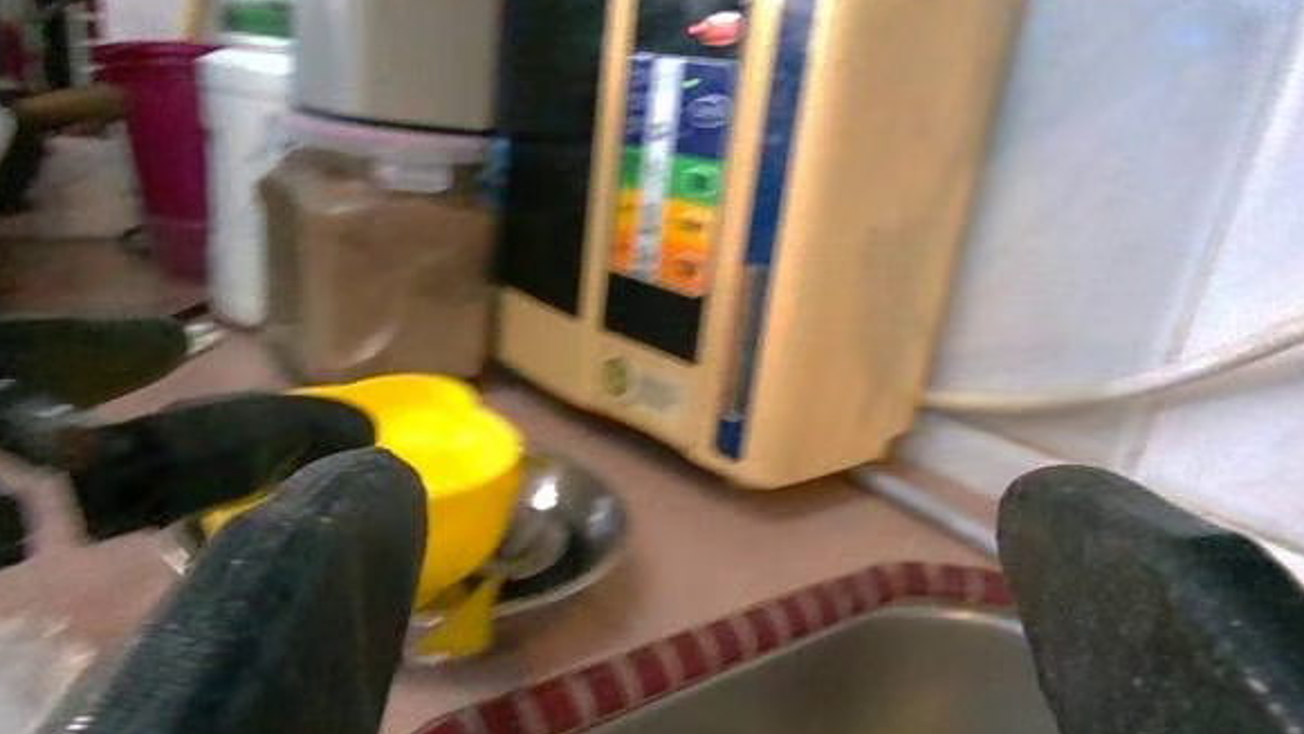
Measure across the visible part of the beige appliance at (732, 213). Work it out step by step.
True size ≈ 25.9 cm
Opposite edges: (494, 213), (970, 213)
Size in pixels = 970 - 494 = 476 px
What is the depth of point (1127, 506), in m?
0.081
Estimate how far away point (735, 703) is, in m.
0.340
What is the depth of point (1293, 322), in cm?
36.5
